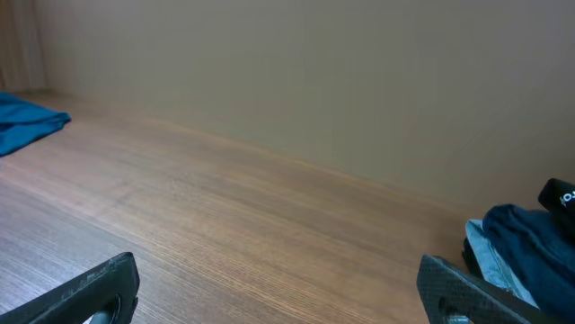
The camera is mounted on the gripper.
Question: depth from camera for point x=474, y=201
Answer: About 560 mm

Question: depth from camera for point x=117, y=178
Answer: About 486 mm

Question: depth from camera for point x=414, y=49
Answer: About 509 mm

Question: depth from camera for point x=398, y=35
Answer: About 511 mm

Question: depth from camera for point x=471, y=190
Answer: About 556 mm

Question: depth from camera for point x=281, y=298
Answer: About 316 mm

